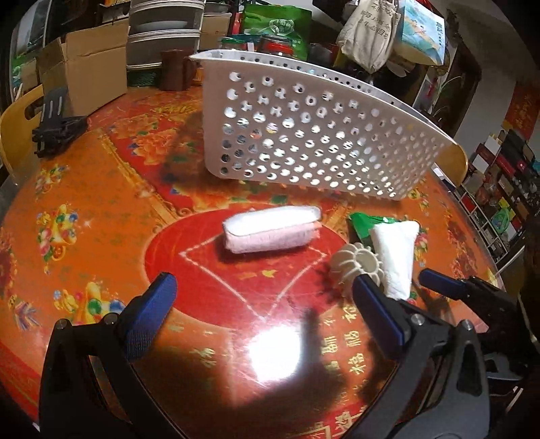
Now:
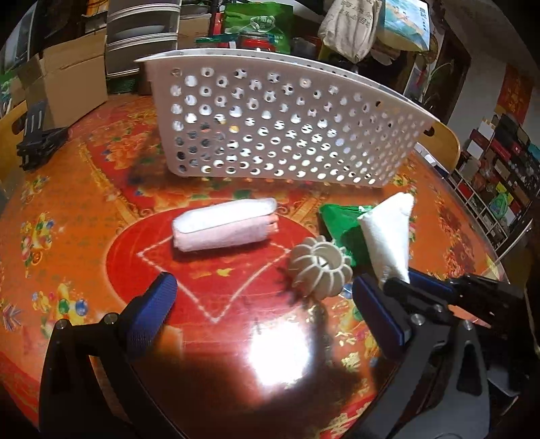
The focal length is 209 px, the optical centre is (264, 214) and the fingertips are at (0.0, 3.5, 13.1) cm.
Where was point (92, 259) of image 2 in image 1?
[127, 257]
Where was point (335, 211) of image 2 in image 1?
[364, 220]
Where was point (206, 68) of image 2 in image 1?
[266, 76]
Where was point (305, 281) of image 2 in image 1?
[345, 283]
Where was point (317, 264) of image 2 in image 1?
[359, 267]
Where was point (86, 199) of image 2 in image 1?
[115, 194]
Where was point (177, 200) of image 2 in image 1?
[217, 201]
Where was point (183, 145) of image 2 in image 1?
[230, 148]
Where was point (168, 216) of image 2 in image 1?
[210, 217]
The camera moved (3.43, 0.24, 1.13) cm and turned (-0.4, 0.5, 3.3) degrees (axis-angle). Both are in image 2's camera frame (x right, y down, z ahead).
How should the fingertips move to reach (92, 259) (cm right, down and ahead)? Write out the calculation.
Same point in image 1: (127, 257)
Lens distortion: too large to triangulate
Depth by eye ≈ 12.6 cm
Right of the camera ≈ -14.2 cm
Down from the camera ≈ 3.7 cm
Offset = (right, down, depth) - fingertips = (-14.2, 3.7, 12.6) - (0.0, 3.5, 13.1) = (-14.2, 0.2, -0.5) cm
Is that point where the fingertips would close? no
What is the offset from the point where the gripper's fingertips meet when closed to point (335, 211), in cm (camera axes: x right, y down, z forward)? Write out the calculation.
Same point in image 1: (364, 220)
Lens distortion: too large to triangulate
Depth by eye ≈ 17.9 cm
Right of the camera ≈ 6.4 cm
Down from the camera ≈ -0.2 cm
Offset = (right, down, depth) - fingertips = (6.4, -0.2, 17.9) - (0.0, 3.5, 13.1) = (6.4, -3.7, 4.8) cm
Is that point where the fingertips would close? no
